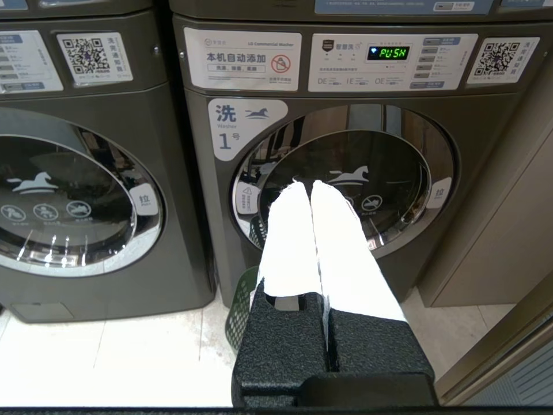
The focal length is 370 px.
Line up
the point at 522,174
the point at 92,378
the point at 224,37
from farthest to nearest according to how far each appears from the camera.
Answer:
the point at 92,378, the point at 522,174, the point at 224,37

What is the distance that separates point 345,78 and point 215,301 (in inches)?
37.81

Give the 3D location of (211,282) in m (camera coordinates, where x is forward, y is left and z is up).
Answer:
(1.270, 0.222, -0.251)

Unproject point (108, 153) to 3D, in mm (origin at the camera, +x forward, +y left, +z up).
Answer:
(788, 354, 114)

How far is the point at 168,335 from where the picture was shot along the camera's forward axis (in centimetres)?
127.0

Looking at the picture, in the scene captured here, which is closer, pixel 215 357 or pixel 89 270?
pixel 89 270

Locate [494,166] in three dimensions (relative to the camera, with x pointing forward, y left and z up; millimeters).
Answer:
(911, -532, 101)

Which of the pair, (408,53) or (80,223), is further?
(80,223)

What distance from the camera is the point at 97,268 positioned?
3.449ft

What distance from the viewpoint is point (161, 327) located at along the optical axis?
128.8cm

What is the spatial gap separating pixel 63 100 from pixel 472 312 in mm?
1423

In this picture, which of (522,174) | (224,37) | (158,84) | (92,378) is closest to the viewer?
(224,37)

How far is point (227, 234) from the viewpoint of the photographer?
3.281 feet

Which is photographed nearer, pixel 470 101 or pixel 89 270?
pixel 470 101

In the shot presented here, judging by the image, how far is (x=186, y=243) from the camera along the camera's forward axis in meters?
1.053

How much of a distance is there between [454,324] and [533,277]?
307 mm

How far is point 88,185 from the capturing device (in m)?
0.857

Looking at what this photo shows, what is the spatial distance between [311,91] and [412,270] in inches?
29.31

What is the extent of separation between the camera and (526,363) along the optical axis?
25.49 inches

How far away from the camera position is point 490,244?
1081mm

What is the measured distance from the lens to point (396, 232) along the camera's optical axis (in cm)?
101.9

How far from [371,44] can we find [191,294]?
0.951 metres

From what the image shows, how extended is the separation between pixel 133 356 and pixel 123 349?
0.047m
